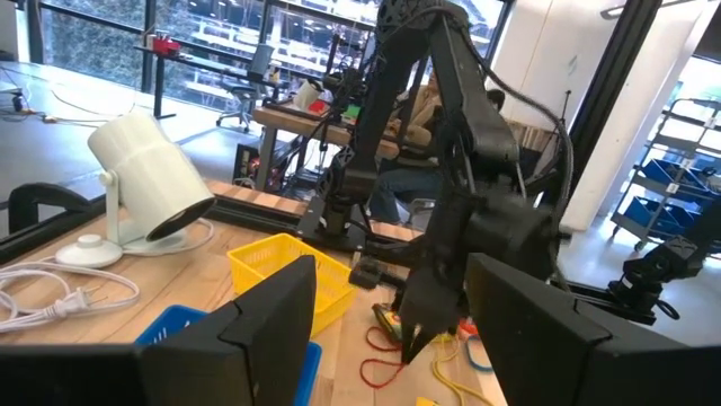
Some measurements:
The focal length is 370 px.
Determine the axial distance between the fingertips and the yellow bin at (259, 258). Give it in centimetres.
Around 35.8 centimetres forward.
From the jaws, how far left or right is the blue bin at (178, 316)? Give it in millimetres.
I'd say 187 millimetres left.
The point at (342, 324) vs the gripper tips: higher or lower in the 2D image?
In the 2D image, the point at (342, 324) appears lower than the gripper tips.
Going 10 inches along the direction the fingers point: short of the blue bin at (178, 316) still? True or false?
false
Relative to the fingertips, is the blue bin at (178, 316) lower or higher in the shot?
The blue bin at (178, 316) is lower in the shot.
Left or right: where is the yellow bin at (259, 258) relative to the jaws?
Left, judging by the image.
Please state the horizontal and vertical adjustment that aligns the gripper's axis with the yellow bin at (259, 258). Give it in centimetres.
Go 15.6 centimetres left and 18.8 centimetres down.
